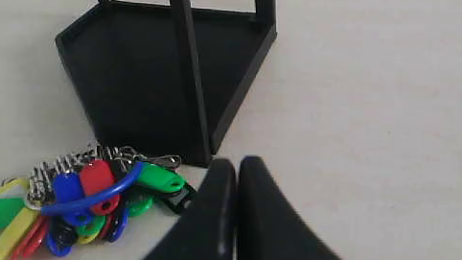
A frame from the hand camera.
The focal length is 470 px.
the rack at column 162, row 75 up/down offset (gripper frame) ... 102 millimeters down.
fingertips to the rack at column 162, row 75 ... 360 millimeters.
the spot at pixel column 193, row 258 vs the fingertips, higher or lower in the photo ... Lower.
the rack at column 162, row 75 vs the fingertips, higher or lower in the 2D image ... Higher.
